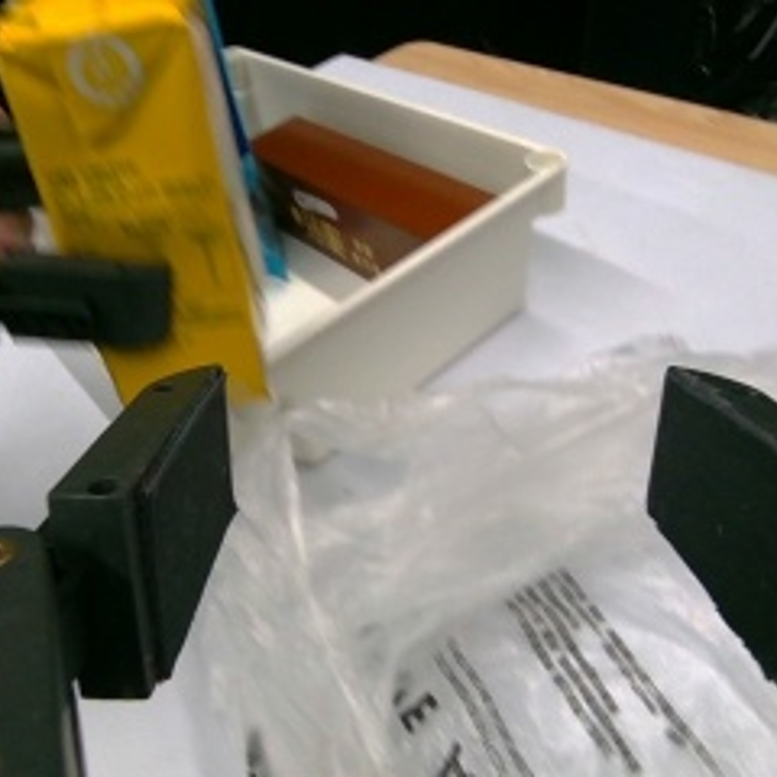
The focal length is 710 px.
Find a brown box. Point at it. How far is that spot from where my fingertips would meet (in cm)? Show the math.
Where the fingertips would meet: pixel (436, 429), depth ≈ 11.2 cm
Brown box: pixel (364, 202), depth ≈ 37.1 cm
Ahead = object depth - fingertip depth = 37.1 - 11.2 = 25.9 cm
Right of the fingertips ≈ -1.7 cm
Down from the fingertips ≈ -10.4 cm
Total distance = √(ahead² + right² + down²) = √(25.9² + (-1.7)² + (-10.4)²) = 28.0 cm
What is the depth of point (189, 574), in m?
0.09
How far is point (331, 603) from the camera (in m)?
0.24
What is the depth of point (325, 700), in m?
0.20
